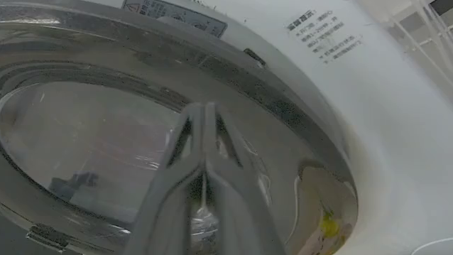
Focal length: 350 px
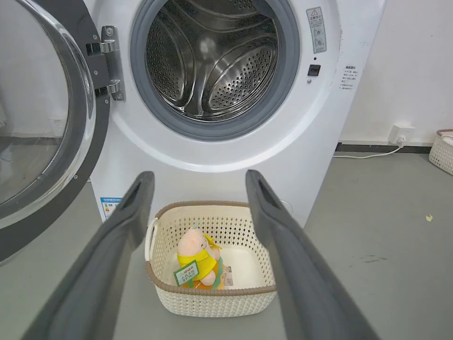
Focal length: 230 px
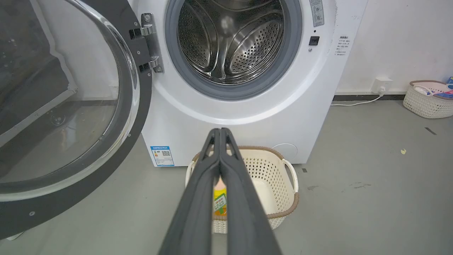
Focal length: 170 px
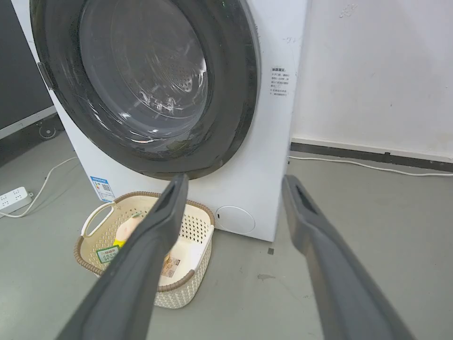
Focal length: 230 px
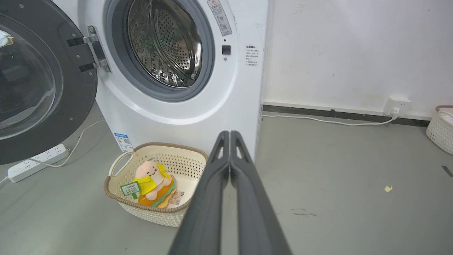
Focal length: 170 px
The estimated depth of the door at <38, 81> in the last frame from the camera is 44.5 cm.
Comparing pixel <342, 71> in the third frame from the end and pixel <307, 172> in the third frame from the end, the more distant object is pixel <307, 172> in the third frame from the end.
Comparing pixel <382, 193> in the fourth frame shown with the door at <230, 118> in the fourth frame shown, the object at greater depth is pixel <382, 193> in the fourth frame shown.
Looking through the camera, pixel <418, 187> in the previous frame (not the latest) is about 84.3 cm away.
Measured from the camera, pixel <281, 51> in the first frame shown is 27.6 cm away.
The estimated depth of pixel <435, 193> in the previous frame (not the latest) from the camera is 81.5 cm.
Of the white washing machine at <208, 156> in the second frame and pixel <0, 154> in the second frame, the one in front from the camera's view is pixel <0, 154> in the second frame.
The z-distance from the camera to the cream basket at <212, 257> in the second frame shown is 50.5 cm.
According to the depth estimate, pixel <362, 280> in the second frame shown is 63.0 cm from the camera.
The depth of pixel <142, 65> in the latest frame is 62.4 cm.
